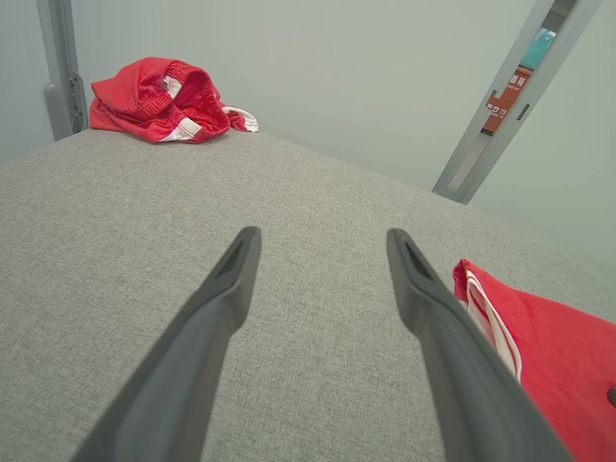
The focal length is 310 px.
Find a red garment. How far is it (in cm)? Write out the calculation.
Pixel: (156, 103)
Edge pixels: (173, 59), (173, 140)
Apparent span = 140 − 59 = 81 px
True span ≈ 10.4 cm
Distance = focal length × true span ÷ apparent span = 310 × 10.4 ÷ 81 = 39.8 cm
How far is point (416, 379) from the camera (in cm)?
21.8
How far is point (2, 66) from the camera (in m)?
0.557
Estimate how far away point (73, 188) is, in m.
0.282
